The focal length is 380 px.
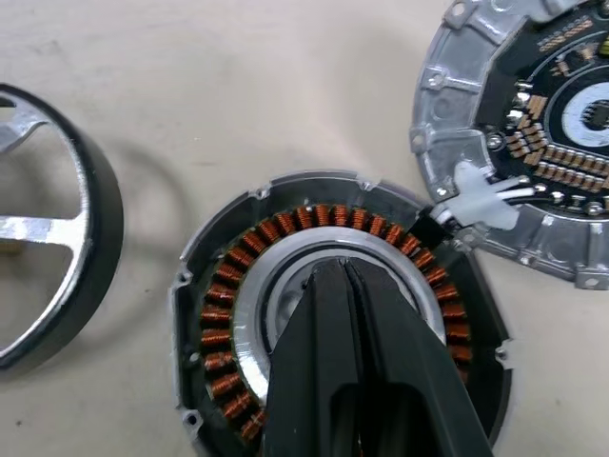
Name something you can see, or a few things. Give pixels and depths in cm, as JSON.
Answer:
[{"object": "motor housing", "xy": [239, 314], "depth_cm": 10.2}, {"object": "lid", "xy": [532, 124], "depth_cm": 10.3}]

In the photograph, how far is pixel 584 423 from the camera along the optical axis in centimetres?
12.6

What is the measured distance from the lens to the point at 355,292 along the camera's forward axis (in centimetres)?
7.9

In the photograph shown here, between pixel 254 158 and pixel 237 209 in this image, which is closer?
pixel 237 209

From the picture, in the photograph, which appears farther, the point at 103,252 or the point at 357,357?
the point at 103,252

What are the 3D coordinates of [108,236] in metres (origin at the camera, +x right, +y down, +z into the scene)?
(-0.051, 0.002, 0.100)

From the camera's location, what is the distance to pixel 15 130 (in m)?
0.100

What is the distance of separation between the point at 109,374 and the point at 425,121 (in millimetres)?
120

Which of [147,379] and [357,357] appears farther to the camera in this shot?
[147,379]

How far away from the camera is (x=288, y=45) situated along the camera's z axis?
7.44 inches

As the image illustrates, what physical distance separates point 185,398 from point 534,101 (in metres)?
0.117

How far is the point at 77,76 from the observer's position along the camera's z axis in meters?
0.159

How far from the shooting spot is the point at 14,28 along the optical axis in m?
0.168

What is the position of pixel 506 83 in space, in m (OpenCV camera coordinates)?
(0.056, -0.039, 0.101)

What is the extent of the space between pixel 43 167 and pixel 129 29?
8.3cm

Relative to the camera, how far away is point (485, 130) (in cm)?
10.8

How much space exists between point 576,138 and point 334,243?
0.233ft

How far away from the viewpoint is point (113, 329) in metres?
0.118
